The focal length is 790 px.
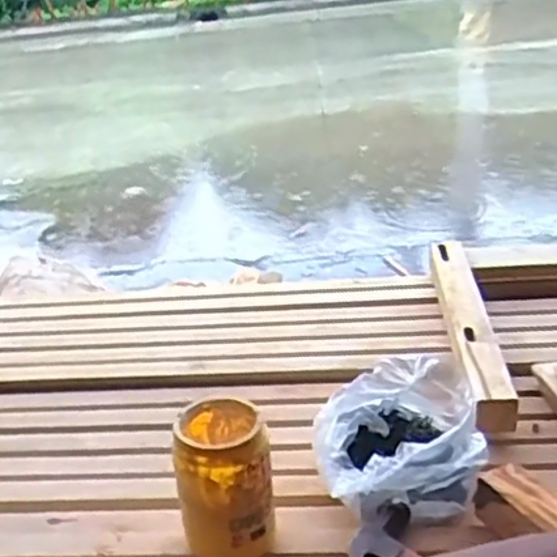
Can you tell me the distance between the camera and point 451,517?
32.10 inches

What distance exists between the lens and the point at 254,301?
1.281 meters

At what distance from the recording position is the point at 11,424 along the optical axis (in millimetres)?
1033

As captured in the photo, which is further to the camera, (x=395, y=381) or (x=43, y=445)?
(x=43, y=445)

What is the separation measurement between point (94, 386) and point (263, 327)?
0.873 feet

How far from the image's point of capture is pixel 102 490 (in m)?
0.911

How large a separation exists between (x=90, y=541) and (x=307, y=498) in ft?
0.786

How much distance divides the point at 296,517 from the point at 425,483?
144 millimetres

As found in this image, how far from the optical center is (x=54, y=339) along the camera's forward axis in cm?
122.2

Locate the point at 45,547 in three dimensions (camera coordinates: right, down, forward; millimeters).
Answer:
(-245, 283, 809)

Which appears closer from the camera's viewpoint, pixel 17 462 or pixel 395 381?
pixel 395 381

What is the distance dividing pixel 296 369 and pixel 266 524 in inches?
13.73

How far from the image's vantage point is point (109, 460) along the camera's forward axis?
0.956 metres

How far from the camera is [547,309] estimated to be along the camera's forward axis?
1171 mm

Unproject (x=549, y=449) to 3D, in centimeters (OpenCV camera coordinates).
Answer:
(30.9, 19.6, 92.0)

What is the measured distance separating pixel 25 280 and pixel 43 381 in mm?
820

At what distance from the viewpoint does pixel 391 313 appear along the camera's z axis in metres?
1.185

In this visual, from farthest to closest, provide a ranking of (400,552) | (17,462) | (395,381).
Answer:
(17,462) > (395,381) > (400,552)

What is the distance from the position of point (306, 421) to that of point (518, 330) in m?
0.345

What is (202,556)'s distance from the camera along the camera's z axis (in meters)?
0.773

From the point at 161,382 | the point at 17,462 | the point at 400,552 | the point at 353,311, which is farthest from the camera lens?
the point at 353,311

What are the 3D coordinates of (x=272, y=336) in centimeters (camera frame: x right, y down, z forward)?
(-0.9, 8.6, 116.3)

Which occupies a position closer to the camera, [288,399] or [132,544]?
[132,544]
